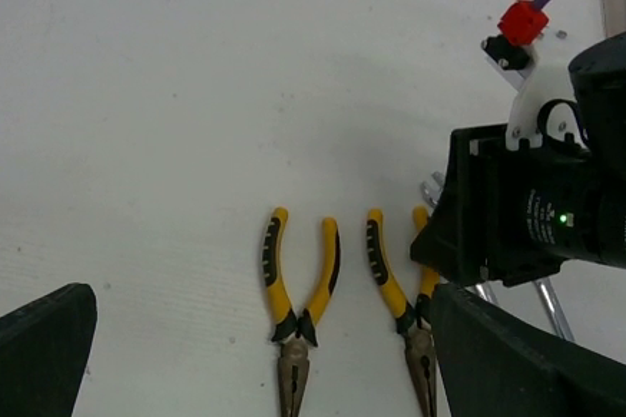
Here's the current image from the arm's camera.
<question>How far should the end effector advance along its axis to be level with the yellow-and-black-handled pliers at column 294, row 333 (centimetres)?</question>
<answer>11.0 centimetres</answer>
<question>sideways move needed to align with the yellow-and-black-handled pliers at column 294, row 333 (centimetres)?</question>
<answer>1.4 centimetres to the right</answer>
